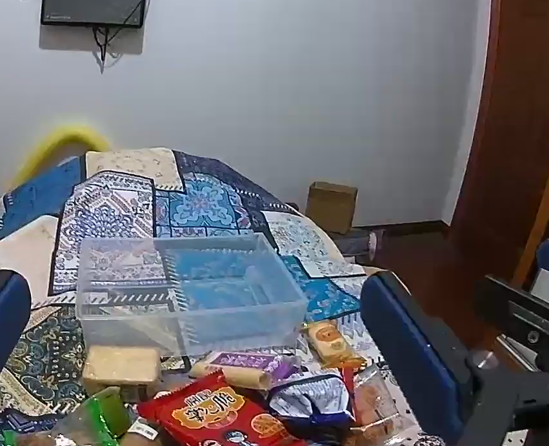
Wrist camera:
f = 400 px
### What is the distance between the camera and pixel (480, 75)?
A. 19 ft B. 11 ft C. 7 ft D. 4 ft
C.

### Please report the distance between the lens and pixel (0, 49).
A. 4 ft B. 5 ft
A.

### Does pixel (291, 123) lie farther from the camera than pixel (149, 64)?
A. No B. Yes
B.

